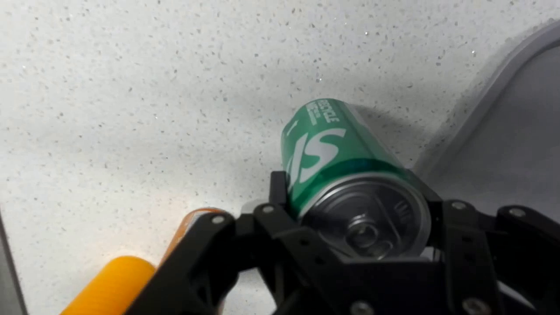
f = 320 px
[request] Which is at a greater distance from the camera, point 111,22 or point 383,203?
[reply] point 111,22
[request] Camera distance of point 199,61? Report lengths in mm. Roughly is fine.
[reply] 235
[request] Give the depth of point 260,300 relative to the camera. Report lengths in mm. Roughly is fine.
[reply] 337
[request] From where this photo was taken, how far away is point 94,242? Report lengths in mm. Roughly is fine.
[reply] 314
